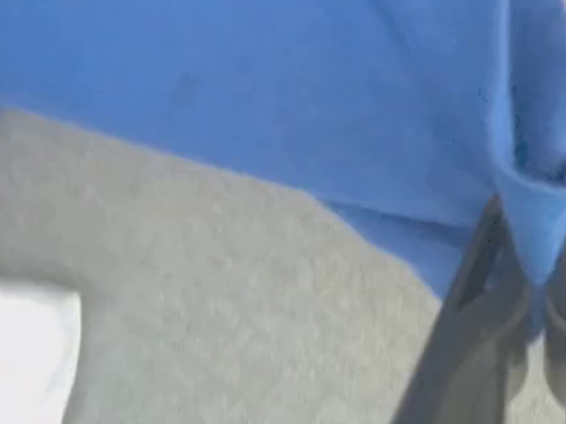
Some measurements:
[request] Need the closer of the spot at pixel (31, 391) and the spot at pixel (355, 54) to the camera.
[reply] the spot at pixel (355, 54)
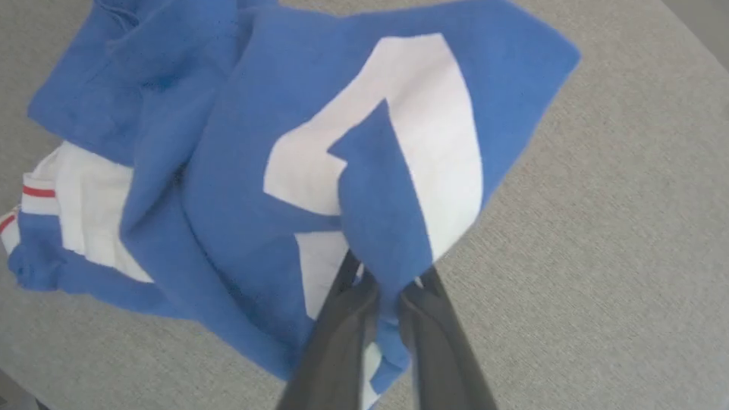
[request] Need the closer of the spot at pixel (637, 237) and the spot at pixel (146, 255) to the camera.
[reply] the spot at pixel (146, 255)
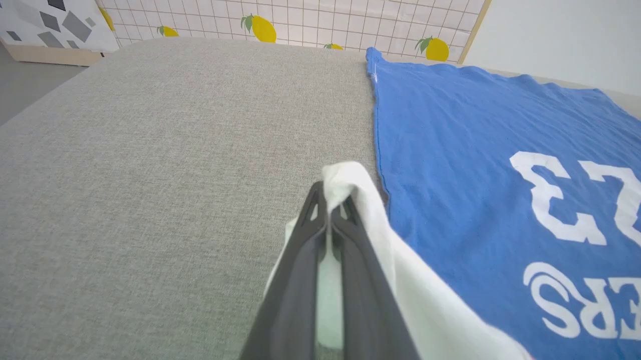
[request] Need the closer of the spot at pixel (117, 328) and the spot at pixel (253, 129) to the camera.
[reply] the spot at pixel (117, 328)
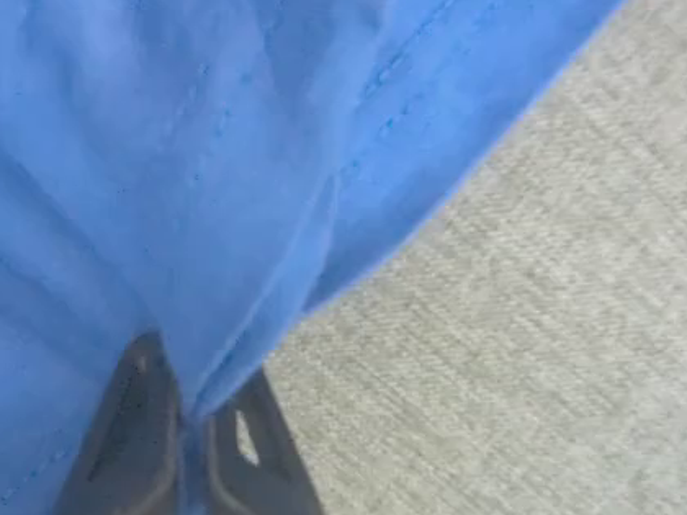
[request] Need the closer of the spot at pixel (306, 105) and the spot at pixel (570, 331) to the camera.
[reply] the spot at pixel (306, 105)
